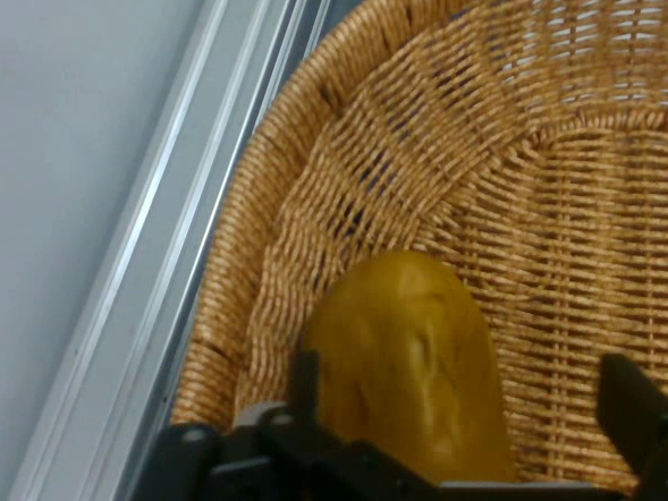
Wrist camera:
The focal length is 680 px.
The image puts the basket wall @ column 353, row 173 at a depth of 26.0 cm.
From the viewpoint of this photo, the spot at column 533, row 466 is 23.7 cm away.
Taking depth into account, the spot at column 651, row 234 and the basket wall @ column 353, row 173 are 11.3 cm apart.
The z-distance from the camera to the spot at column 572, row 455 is 23.5 cm.
